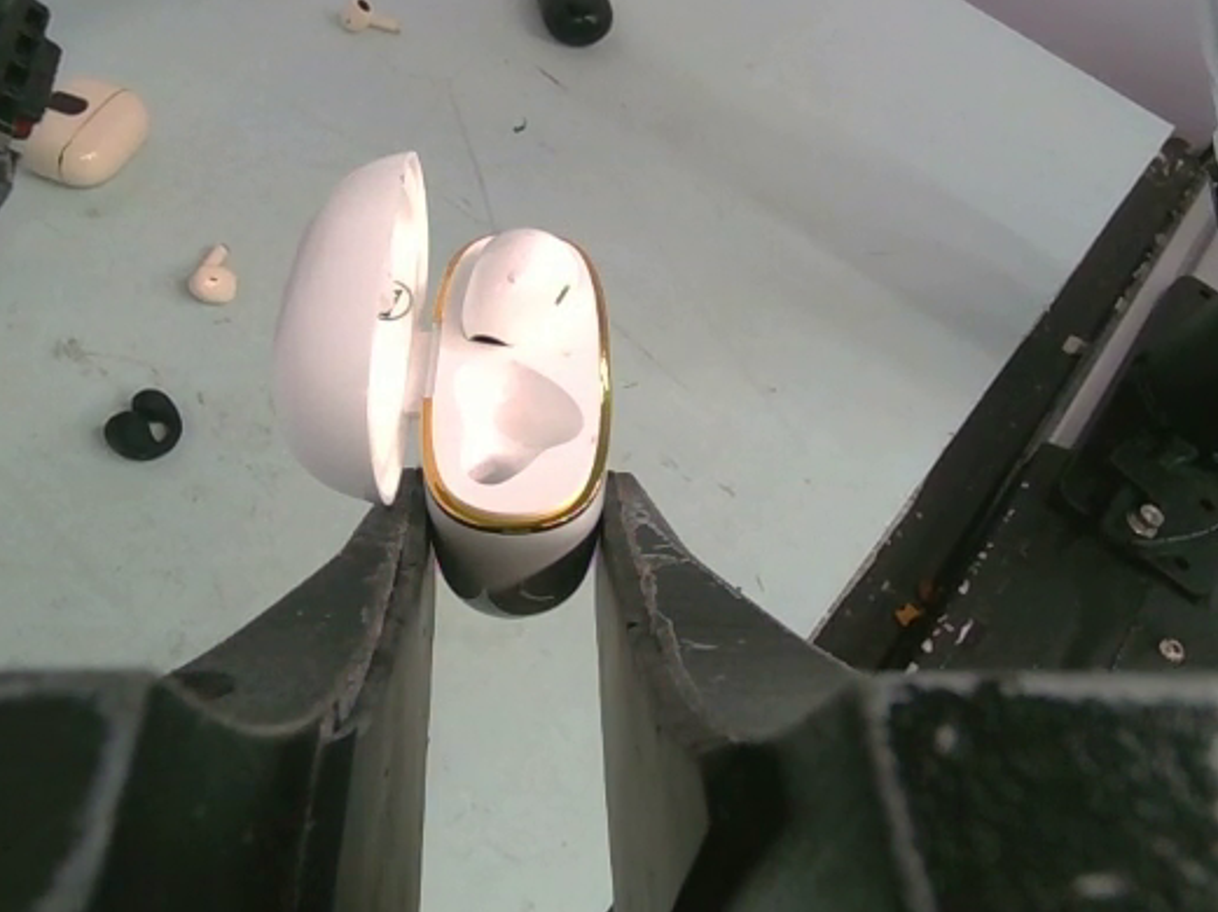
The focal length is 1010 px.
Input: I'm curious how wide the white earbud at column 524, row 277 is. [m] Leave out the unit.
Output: 0.014
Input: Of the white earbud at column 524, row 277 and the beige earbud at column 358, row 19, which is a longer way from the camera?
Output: beige earbud
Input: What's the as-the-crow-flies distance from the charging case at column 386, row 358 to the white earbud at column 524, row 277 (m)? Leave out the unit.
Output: 0.026
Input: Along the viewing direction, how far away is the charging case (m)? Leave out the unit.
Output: 0.114
